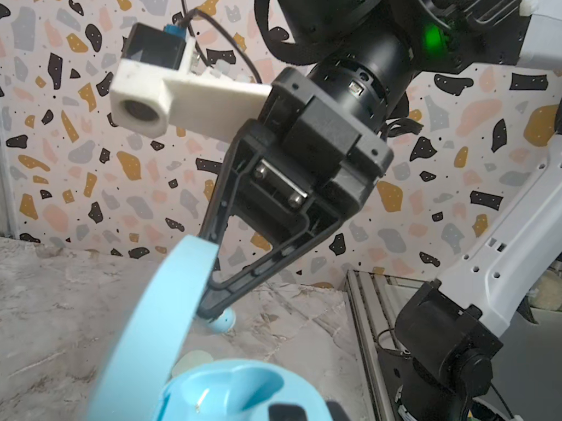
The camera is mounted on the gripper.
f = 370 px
Next, the distance between point <320, 325> and point <198, 112>. Report lengths in cm.

roughly 45.5 cm

Next, the distance between point <67, 232> and point <356, 314>. Report lengths in cm.

roughly 60.6 cm

Next, the distance between point <389, 92> and point <29, 174>. Report lengths in cm.

roughly 74.1 cm

What's the z-distance of point <229, 201> from the camera, in cm?

It's roughly 17.7 cm from the lens.

